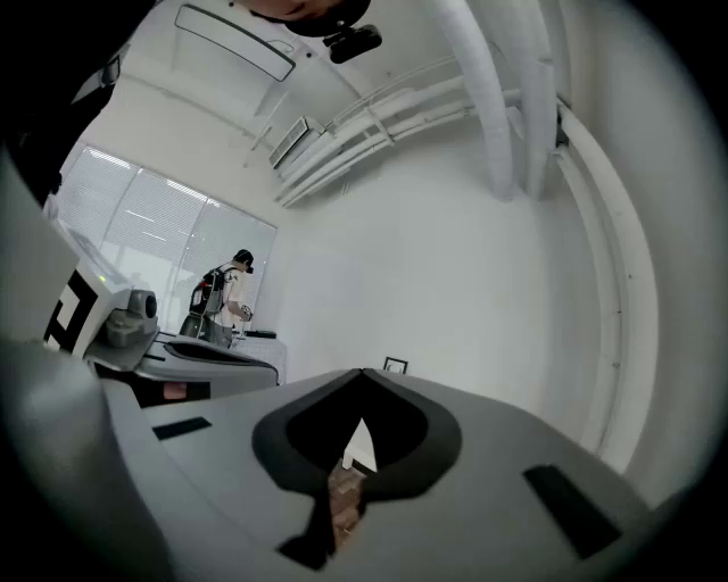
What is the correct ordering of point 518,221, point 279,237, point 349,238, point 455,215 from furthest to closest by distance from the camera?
point 279,237
point 349,238
point 455,215
point 518,221

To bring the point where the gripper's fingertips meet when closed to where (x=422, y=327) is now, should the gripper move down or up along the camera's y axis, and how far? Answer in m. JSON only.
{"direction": "down", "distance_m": 0.204}

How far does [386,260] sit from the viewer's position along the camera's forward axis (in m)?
1.30

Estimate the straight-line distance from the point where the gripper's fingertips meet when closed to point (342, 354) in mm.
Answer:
1313

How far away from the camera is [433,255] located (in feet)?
3.48

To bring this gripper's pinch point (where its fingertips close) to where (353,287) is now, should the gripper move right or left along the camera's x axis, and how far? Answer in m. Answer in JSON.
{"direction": "left", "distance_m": 0.108}

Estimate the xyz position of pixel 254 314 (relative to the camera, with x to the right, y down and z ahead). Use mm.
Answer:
(-1504, 389, 2029)

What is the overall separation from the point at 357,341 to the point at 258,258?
1.86 m

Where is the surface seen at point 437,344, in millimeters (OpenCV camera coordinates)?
(399, 339, 900)

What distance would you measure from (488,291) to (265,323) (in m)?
2.48

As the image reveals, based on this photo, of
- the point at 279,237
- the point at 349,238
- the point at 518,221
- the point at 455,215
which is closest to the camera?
the point at 518,221

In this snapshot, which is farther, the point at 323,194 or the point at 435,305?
the point at 323,194

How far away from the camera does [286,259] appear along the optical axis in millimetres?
2409

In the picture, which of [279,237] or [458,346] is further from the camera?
[279,237]

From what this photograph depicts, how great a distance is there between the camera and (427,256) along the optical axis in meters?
1.09

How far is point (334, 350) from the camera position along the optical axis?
1.37m

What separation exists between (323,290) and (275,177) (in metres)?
2.15

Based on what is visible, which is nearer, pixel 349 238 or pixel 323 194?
pixel 349 238

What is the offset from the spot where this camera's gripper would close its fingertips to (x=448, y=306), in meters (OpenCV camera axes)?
(0.476, 0.068, 0.815)

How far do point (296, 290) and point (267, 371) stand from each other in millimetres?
2098

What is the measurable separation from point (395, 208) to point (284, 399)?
59.94 inches

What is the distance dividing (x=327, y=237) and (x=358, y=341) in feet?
4.16

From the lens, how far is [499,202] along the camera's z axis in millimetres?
847

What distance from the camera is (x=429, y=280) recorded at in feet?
3.41

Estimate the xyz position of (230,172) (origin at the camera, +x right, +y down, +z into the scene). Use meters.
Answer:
(-1.933, -1.604, 1.770)

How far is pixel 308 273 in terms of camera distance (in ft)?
6.44

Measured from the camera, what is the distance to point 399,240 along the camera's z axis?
1.26 metres
